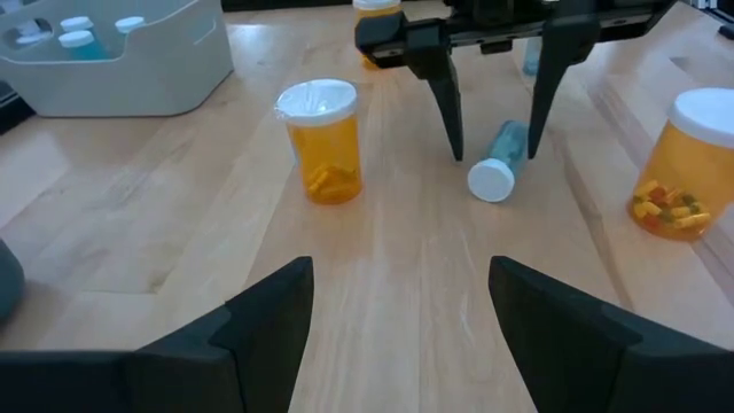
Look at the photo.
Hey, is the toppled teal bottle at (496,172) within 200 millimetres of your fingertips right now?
yep
